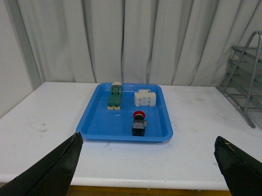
tool tip to the button seen at (139, 123): 36.5 cm
